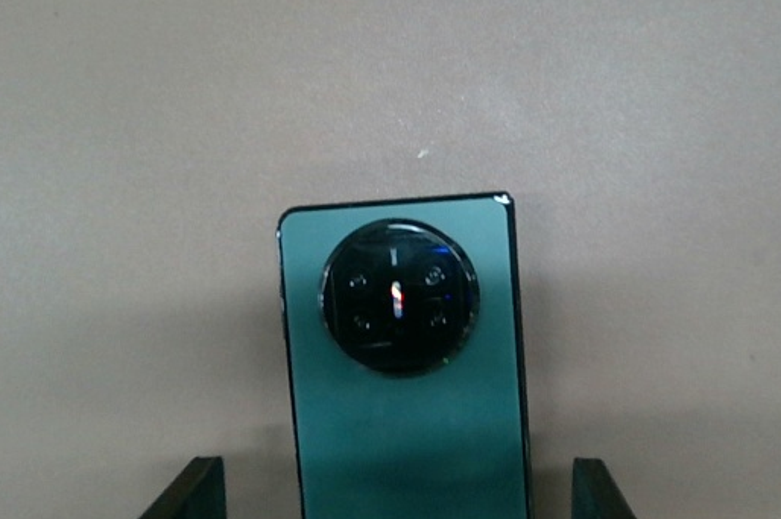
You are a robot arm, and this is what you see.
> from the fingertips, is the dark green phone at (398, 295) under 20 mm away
No
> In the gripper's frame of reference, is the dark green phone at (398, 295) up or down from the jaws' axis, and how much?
Up 49 mm
